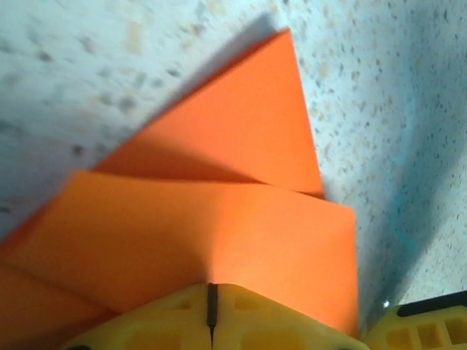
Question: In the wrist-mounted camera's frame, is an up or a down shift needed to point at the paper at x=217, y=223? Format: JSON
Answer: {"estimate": "up"}

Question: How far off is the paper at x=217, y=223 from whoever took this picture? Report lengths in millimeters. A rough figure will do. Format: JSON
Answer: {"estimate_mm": 89}

